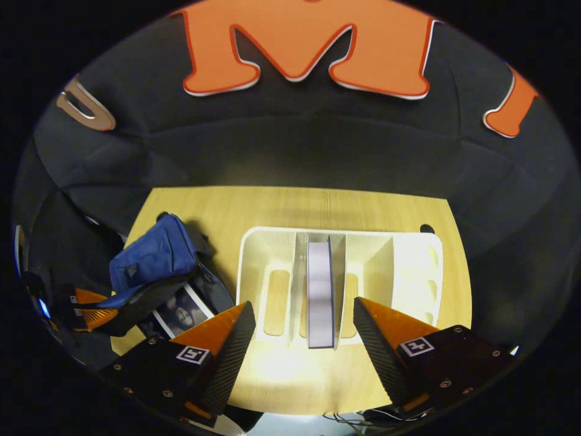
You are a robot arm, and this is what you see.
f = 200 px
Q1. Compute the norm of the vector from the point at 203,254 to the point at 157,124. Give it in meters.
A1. 0.338 m

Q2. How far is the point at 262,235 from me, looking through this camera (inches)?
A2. 12.3 in

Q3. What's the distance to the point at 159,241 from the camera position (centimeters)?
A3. 39.7 cm

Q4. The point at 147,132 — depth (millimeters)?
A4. 292 mm

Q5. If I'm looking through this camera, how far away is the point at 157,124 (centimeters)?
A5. 27.5 cm

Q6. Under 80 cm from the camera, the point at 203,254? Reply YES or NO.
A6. YES

